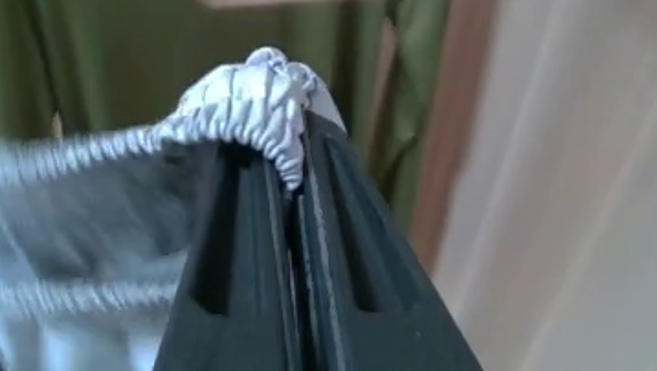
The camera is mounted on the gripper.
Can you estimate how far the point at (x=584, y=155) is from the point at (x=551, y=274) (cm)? 17.2 centimeters
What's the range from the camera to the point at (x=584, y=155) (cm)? 69.8 centimeters
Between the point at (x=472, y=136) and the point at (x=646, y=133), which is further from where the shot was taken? the point at (x=472, y=136)
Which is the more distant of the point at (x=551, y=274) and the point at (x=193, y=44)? the point at (x=551, y=274)
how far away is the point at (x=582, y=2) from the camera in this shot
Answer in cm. 61.9 centimeters
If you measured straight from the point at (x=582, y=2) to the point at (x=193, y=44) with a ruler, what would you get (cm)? 38.4 centimeters
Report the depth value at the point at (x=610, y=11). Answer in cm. 61.2 centimeters
